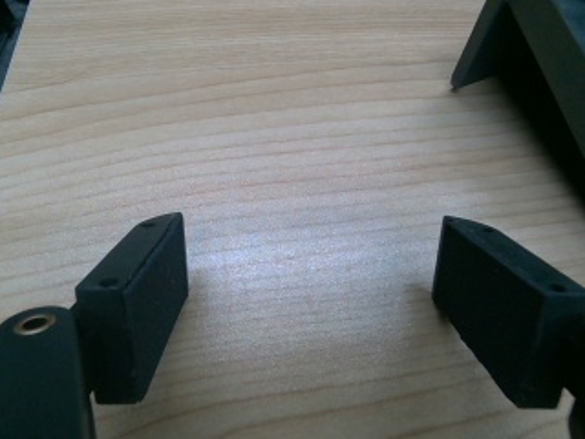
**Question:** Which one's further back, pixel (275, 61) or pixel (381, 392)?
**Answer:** Looks like pixel (275, 61).

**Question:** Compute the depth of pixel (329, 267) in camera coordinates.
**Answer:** 11.6 cm from the camera.

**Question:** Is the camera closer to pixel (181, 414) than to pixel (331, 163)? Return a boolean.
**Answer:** true

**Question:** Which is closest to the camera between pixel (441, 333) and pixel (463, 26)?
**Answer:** Closer: pixel (441, 333)

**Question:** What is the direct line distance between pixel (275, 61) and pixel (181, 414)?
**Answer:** Straight line: 12.7 cm.

